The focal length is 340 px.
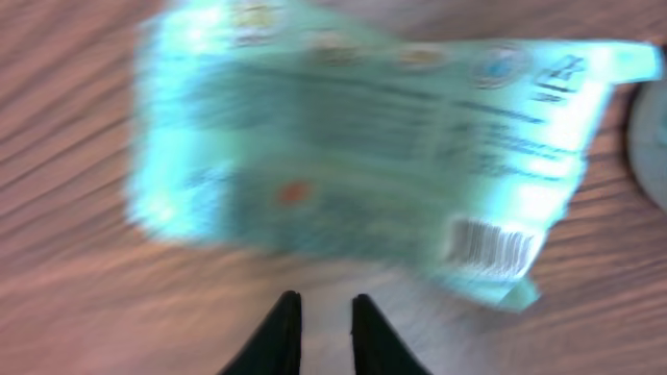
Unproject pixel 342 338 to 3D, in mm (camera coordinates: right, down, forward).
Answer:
(5, 63, 139)

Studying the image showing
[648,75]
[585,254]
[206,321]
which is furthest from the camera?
[206,321]

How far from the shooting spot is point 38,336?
15.5 centimetres

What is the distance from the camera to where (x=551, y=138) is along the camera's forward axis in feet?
0.32

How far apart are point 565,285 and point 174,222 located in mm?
147

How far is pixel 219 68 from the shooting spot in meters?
0.11

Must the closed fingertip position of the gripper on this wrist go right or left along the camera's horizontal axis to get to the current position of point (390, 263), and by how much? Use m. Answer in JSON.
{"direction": "right", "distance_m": 0.022}

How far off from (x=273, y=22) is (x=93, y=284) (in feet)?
0.43

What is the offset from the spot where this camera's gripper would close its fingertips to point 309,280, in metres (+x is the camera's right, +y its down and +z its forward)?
(-0.008, 0.002, 0.037)

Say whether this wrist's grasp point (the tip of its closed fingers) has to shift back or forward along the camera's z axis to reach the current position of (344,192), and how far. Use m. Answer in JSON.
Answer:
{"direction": "forward", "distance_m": 0.023}

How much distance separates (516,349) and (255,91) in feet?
0.46

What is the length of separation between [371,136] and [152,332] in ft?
0.42

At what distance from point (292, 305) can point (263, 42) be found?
7.8cm

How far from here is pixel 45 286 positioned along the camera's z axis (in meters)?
0.14

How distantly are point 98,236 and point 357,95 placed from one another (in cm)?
11.6

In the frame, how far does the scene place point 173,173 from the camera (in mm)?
122

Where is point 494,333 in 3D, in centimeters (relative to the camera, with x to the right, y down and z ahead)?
(6.4, 5.8, 13.1)

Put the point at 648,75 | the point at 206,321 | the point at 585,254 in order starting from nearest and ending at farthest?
the point at 648,75 < the point at 585,254 < the point at 206,321

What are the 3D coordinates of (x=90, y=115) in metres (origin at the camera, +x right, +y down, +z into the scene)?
(-0.085, -0.025, 0.118)

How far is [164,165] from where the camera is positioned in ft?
0.40

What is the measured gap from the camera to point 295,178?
4.66 inches

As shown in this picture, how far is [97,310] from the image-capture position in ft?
0.48

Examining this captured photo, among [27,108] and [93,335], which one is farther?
[93,335]

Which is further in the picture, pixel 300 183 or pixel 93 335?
pixel 93 335

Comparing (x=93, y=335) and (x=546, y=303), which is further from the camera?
(x=93, y=335)

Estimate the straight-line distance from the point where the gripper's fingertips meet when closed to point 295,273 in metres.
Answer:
0.04

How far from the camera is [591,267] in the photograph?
0.390 ft
